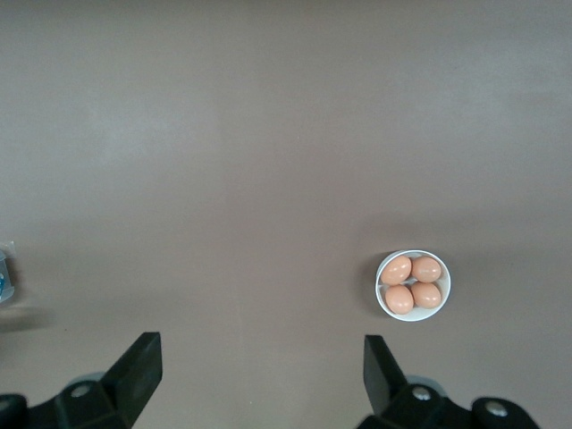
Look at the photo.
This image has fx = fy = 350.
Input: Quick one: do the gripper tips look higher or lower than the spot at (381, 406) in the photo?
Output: higher
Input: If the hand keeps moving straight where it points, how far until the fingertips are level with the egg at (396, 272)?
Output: approximately 37.0 centimeters
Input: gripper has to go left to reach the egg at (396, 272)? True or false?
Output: false
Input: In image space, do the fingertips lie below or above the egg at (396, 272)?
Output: below
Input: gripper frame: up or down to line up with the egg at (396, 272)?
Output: down
